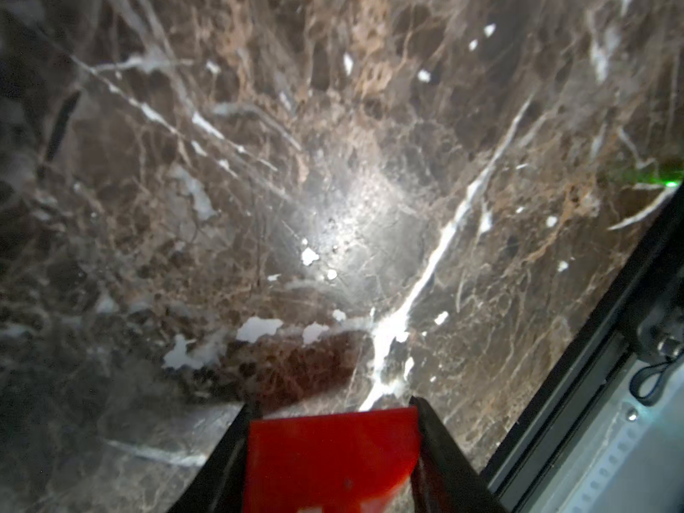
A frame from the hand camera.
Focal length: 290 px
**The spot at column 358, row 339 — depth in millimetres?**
Roughly 114 millimeters

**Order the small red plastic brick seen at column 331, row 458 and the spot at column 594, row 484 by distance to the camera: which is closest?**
The small red plastic brick seen at column 331, row 458

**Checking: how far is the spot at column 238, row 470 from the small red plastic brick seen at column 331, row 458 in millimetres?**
Roughly 21 millimeters

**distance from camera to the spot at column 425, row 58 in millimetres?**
Roughly 94 millimeters

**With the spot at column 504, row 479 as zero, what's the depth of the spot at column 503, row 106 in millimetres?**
Roughly -74 millimeters

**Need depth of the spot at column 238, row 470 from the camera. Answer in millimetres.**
Roughly 65 millimeters

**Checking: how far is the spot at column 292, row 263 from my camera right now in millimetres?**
Roughly 95 millimeters

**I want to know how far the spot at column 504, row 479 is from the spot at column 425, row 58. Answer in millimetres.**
Roughly 221 millimeters

